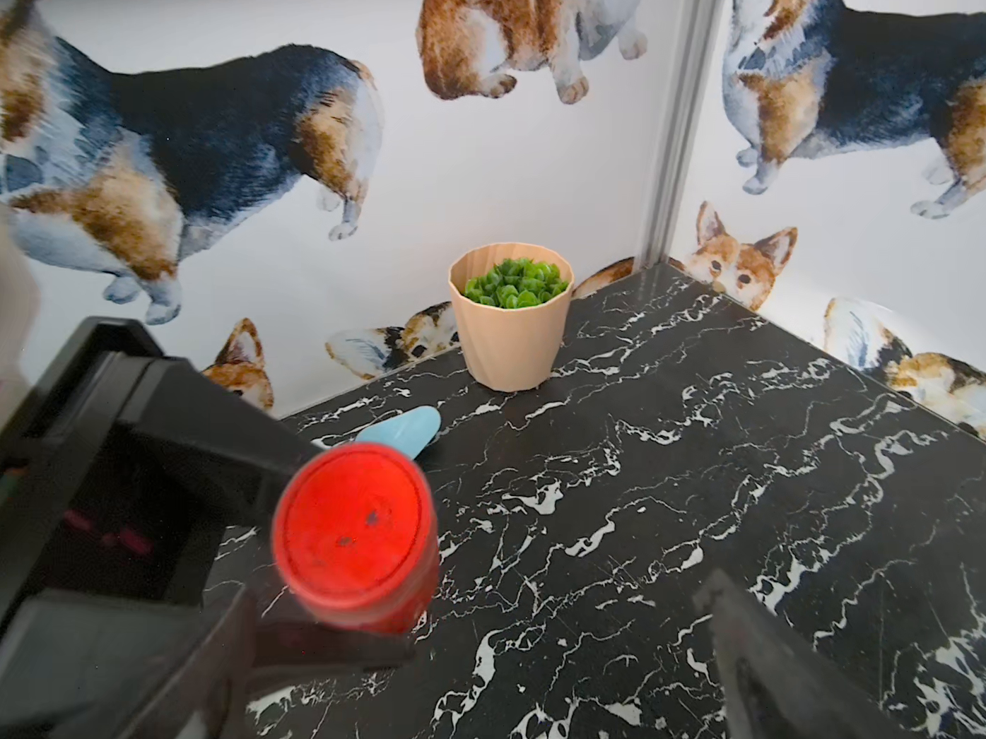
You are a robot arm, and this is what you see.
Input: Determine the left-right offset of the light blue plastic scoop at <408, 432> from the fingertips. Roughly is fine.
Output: Estimate: 8 centimeters left.
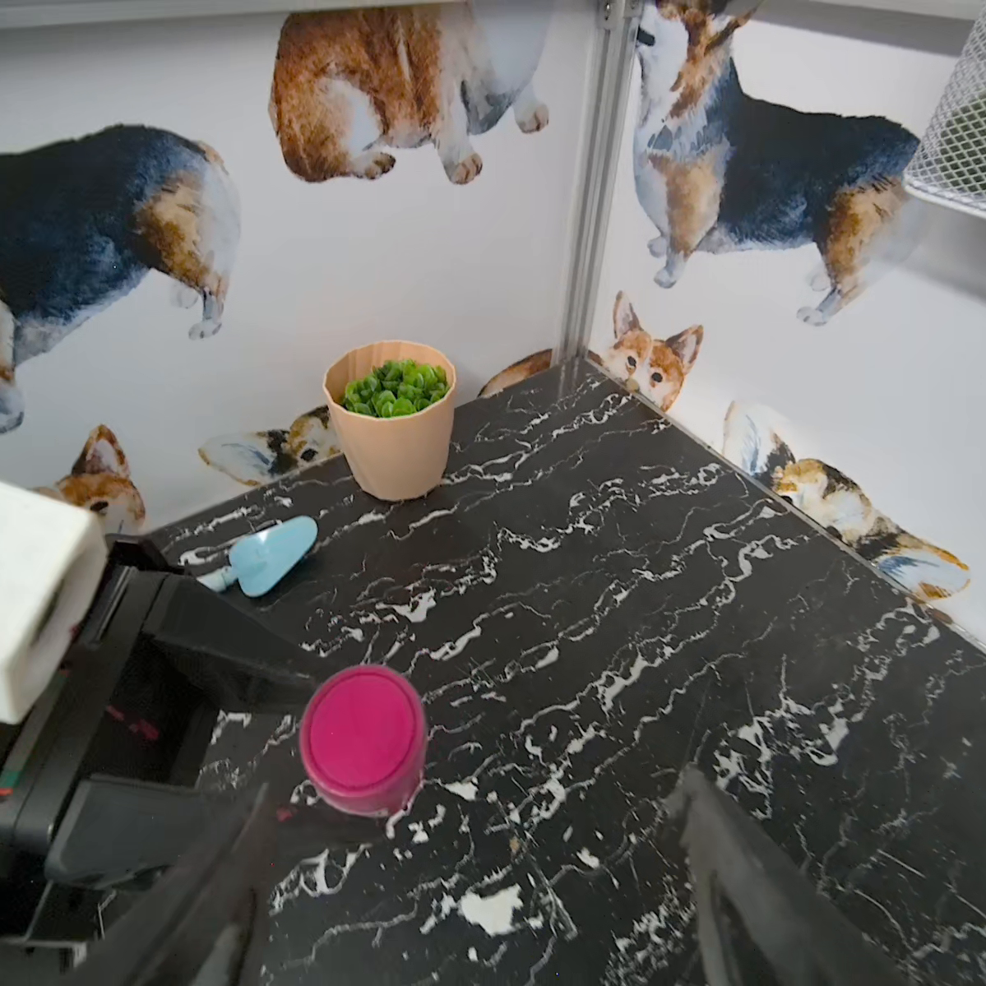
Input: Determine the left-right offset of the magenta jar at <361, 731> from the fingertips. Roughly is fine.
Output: Estimate: 3 centimeters left.
